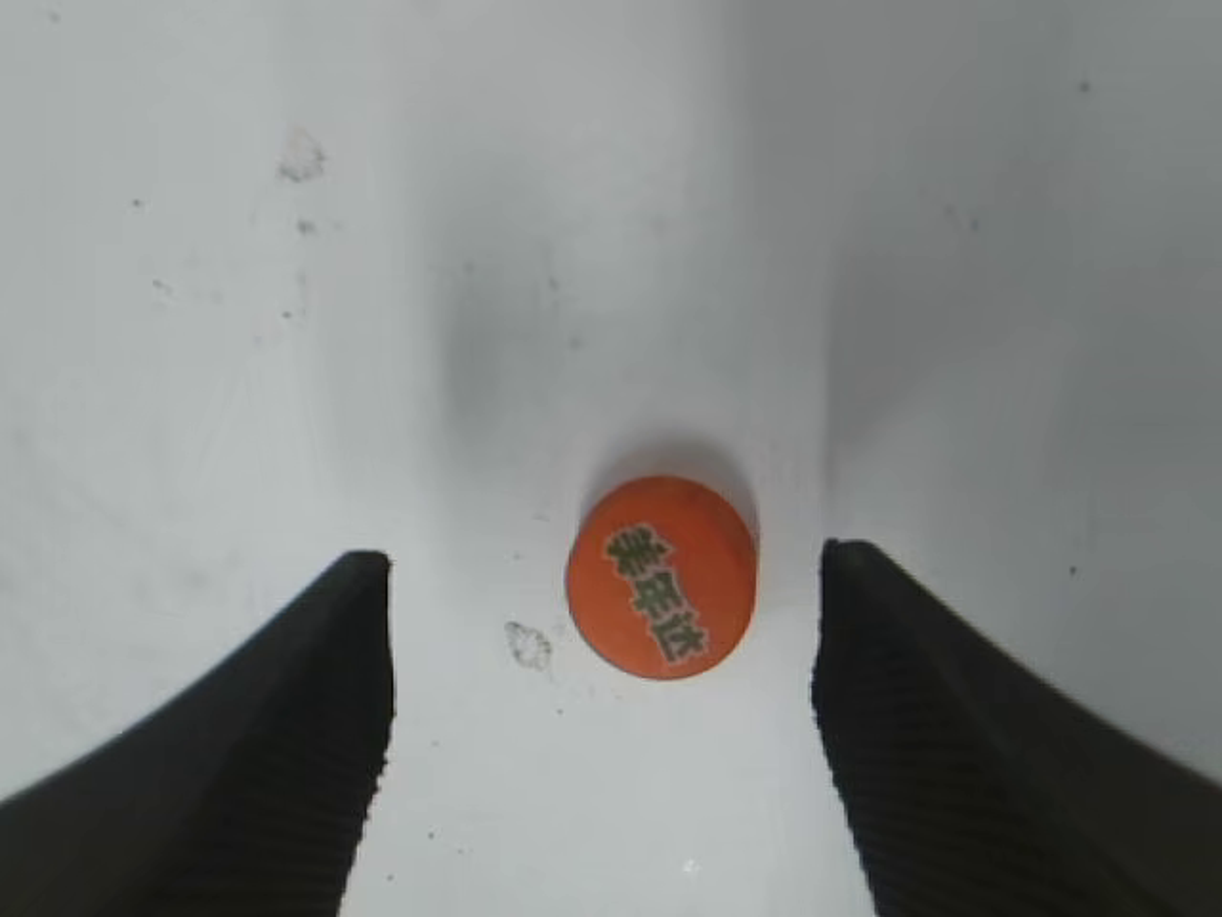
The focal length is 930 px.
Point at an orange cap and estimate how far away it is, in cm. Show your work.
Pixel: (663, 553)
Edges: (661, 476), (661, 679)
Apparent span = 679 - 476 = 203 px
Actual span ≈ 3.0 cm
Distance = focal length * actual span / apparent span = 930 * 3.0 / 203 = 13.7 cm
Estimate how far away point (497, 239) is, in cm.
14.1
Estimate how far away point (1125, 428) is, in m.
0.134
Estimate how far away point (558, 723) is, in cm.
16.1
